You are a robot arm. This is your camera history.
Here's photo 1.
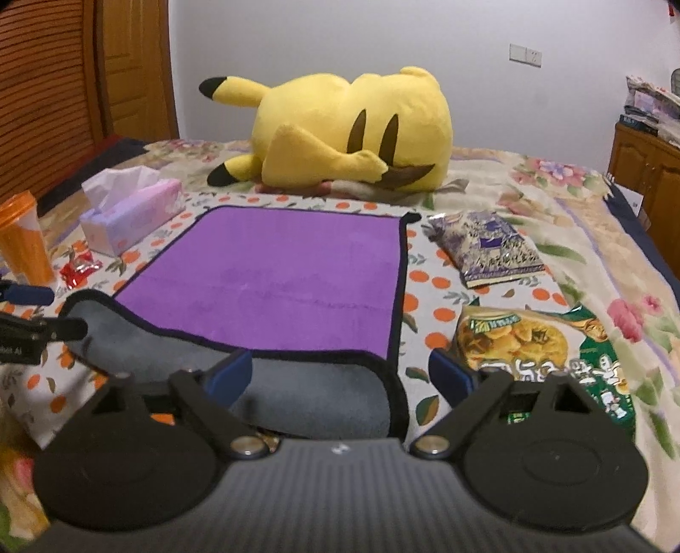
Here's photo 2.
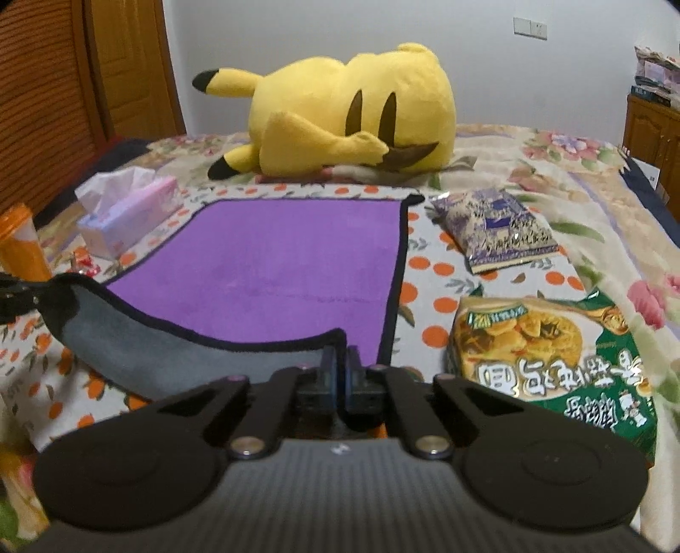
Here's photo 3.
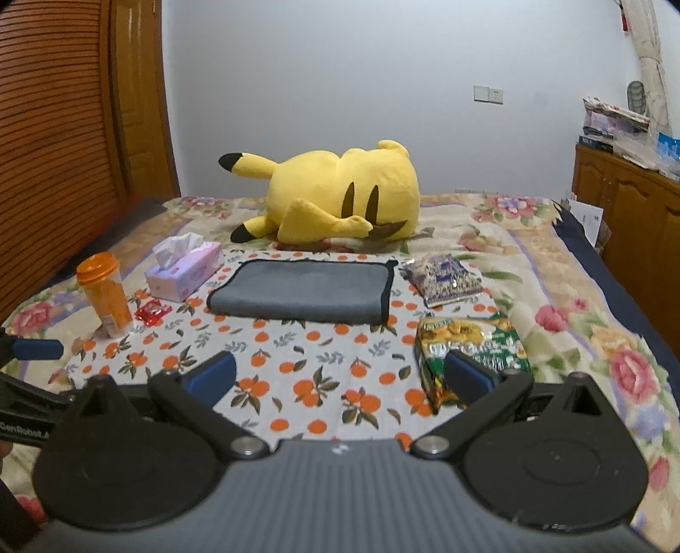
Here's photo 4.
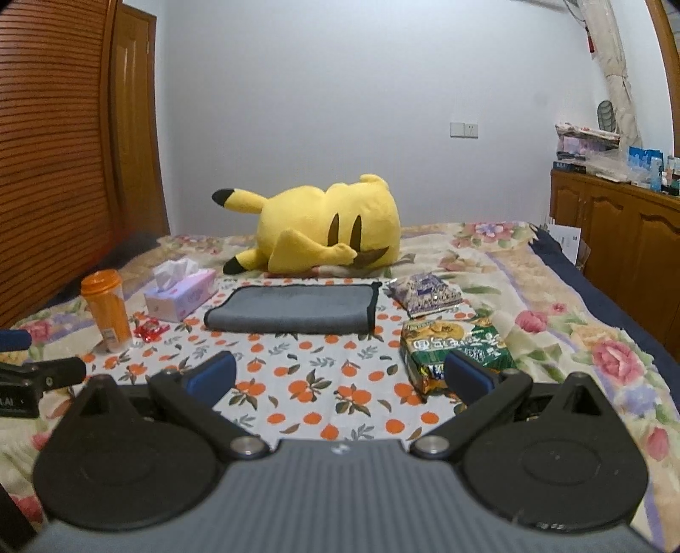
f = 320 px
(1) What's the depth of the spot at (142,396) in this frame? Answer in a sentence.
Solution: Looking through the camera, the spot at (142,396) is about 0.076 m away.
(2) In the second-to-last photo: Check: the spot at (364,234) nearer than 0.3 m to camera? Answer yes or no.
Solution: No
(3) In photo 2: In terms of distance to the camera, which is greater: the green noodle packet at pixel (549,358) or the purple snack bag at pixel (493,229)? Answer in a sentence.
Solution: Between the green noodle packet at pixel (549,358) and the purple snack bag at pixel (493,229), the one lying at greater depth is the purple snack bag.
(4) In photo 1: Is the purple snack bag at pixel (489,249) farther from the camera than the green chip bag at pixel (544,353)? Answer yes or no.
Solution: Yes
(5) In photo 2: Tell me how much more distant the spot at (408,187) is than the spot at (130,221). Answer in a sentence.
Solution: Relative to the spot at (130,221), the spot at (408,187) is further back by 0.139 m.
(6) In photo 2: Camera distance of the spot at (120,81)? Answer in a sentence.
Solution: The spot at (120,81) appears at a camera distance of 1.098 m.
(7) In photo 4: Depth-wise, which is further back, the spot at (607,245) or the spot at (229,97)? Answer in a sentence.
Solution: From the camera's viewpoint, the farther of the spot at (607,245) and the spot at (229,97) is the spot at (229,97).
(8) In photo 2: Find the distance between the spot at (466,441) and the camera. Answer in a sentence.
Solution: The scene depth at the spot at (466,441) is 0.061 m.
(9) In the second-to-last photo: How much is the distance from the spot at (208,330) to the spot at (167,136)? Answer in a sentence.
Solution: From the spot at (208,330) to the spot at (167,136) it is 1.887 m.
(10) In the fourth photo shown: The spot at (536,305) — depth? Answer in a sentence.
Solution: Along the camera's viewing axis, the spot at (536,305) is 0.581 m out.
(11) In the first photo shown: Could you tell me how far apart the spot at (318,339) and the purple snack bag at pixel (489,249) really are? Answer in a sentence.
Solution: Going straight from the spot at (318,339) to the purple snack bag at pixel (489,249) covers 0.212 m.
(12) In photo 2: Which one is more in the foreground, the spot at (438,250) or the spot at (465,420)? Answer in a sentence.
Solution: The spot at (438,250) and the spot at (465,420) differ in depth, and the closer of them is the spot at (465,420).
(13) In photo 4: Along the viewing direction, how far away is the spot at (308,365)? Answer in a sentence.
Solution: The z-distance from the camera to the spot at (308,365) is 0.433 m.
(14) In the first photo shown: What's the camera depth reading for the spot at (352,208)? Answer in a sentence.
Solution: Looking through the camera, the spot at (352,208) is about 0.460 m away.
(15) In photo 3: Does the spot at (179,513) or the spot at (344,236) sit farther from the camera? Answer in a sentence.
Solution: Ranking the spot at (179,513) and the spot at (344,236) by depth, the farther comes out as the spot at (344,236).
